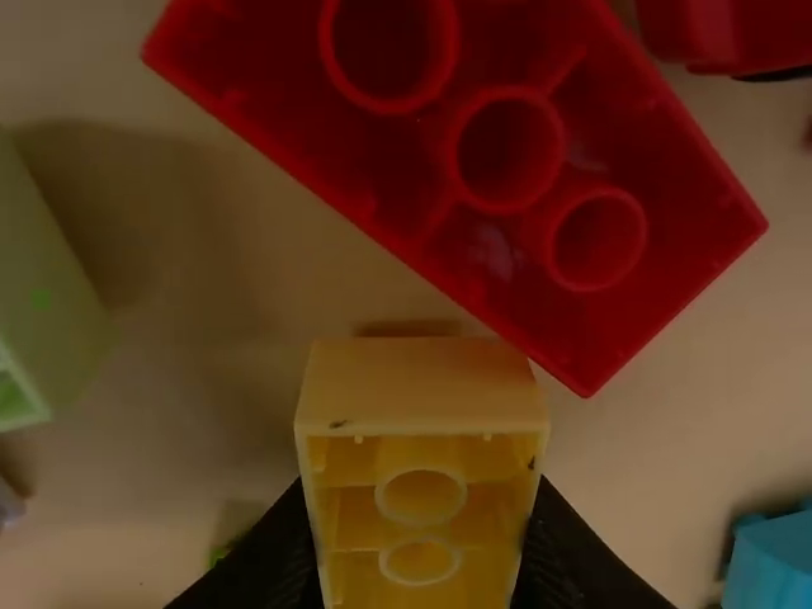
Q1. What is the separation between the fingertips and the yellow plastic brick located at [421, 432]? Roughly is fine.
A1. My estimate: 0.04 m.

